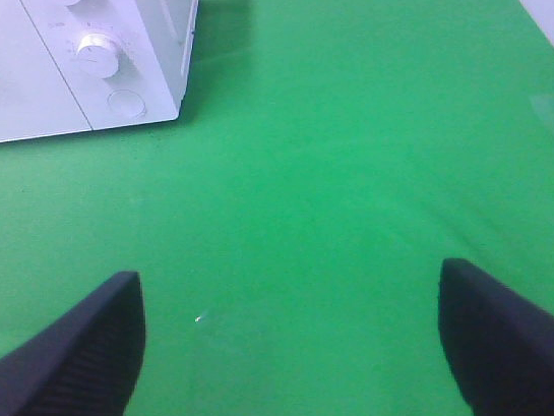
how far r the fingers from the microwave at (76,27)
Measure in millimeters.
The microwave at (76,27) is located 400 millimeters from the end effector's fingertips.
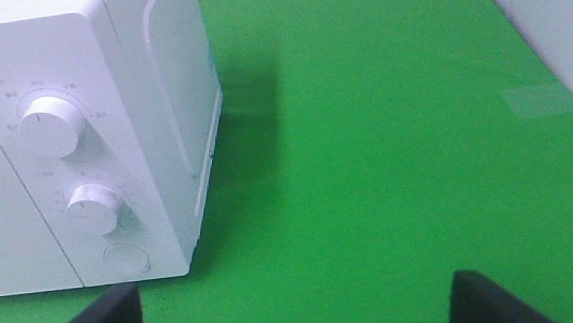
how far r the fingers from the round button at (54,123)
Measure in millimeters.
The round button at (54,123) is located 265 millimeters from the end effector's fingertips.
